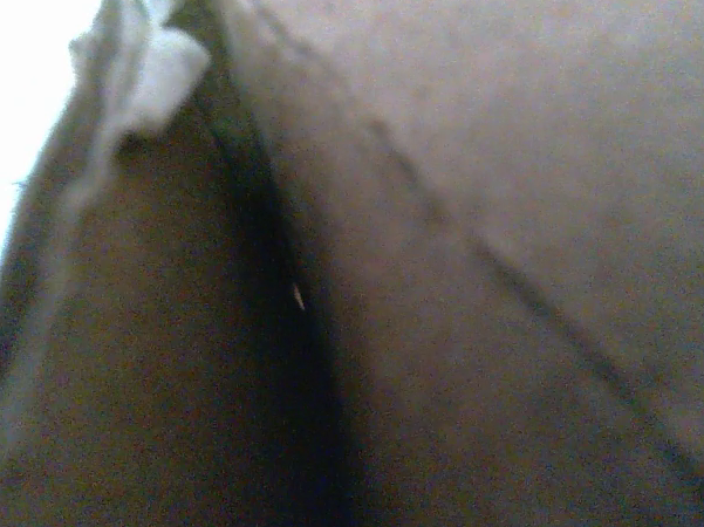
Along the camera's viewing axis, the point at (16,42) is 22.7 cm out.
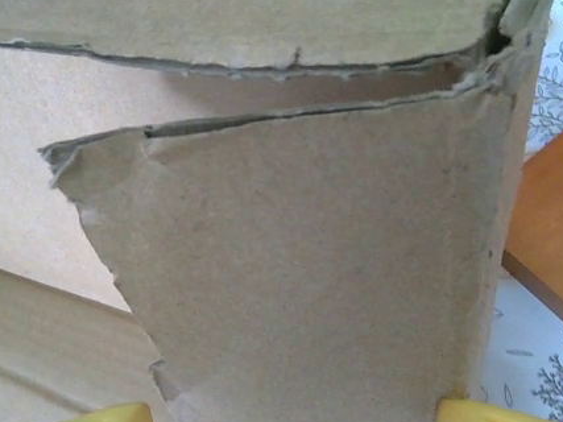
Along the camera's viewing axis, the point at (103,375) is 24.0 cm out.
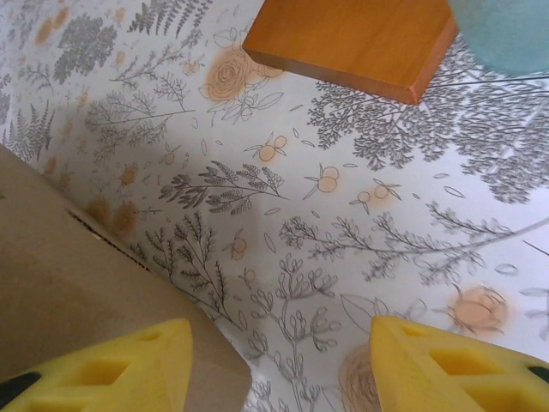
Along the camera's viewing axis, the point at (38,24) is 46.1 cm out.
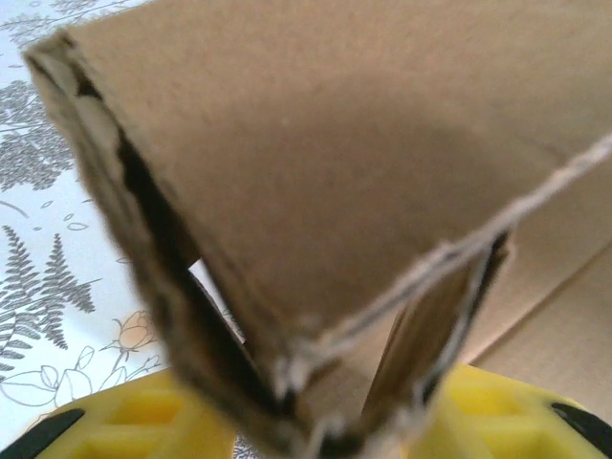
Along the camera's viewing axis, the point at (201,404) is 6.9 cm out.
